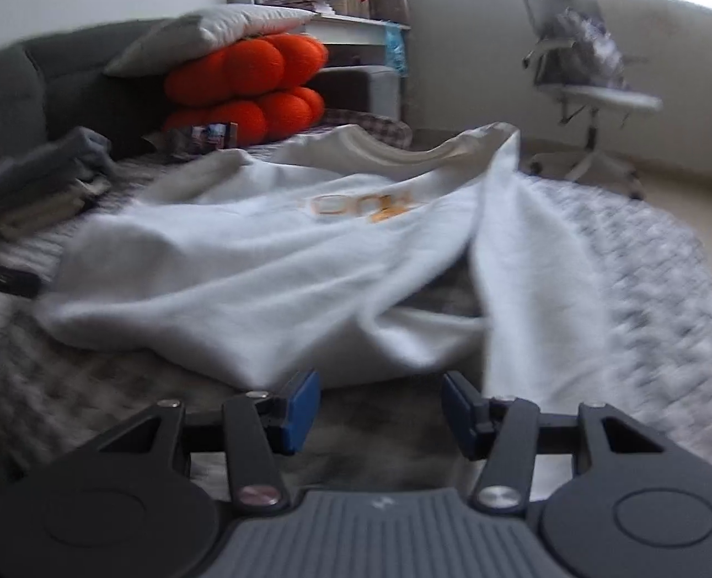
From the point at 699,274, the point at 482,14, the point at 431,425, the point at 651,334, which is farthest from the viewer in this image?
the point at 482,14

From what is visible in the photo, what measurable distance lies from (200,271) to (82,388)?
4.54 inches

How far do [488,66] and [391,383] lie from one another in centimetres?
234.3

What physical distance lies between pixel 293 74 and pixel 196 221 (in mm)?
606

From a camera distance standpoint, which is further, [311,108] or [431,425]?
[311,108]

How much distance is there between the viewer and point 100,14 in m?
0.872

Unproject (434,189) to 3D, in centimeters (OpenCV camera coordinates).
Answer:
(8.1, -10.2, 40.9)

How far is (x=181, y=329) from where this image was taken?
0.205 metres

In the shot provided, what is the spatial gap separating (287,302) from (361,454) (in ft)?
0.321

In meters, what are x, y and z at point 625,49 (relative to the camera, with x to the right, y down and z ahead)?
(1.442, -1.298, 1.584)

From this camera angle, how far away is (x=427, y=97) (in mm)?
2250

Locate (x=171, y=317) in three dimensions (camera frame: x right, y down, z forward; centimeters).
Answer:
(-10.2, 1.6, 21.1)

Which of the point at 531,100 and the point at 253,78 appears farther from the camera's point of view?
the point at 531,100

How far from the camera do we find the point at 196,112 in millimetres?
766

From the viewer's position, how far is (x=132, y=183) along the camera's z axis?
0.641 metres

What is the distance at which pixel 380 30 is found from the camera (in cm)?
171.8

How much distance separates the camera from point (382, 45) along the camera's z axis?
1810 mm

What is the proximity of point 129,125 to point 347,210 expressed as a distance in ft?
2.565

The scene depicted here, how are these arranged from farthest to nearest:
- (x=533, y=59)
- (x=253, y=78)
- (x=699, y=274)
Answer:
(x=533, y=59) → (x=253, y=78) → (x=699, y=274)

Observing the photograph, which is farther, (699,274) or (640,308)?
(699,274)

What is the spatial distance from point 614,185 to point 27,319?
2013mm

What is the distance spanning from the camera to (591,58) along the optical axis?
1.294 m

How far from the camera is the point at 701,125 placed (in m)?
1.544
